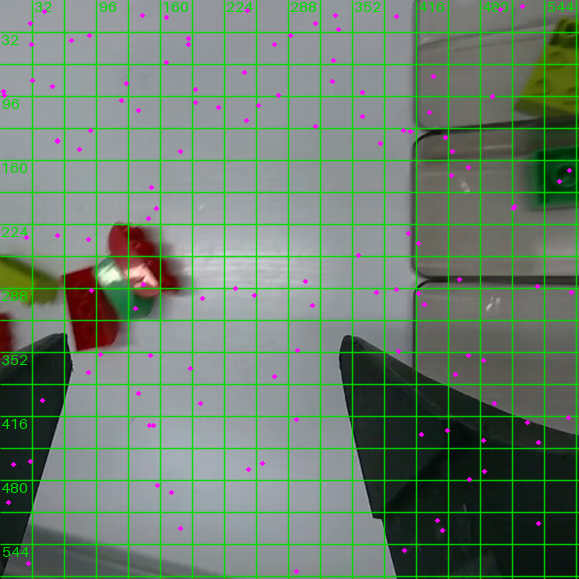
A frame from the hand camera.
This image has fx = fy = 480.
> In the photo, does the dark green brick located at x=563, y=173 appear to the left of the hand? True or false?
False.
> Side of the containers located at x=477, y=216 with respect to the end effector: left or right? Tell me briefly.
right
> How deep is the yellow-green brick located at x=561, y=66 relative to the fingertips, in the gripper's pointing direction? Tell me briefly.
18.3 centimetres more.
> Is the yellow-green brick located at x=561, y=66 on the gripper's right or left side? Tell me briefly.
Right.
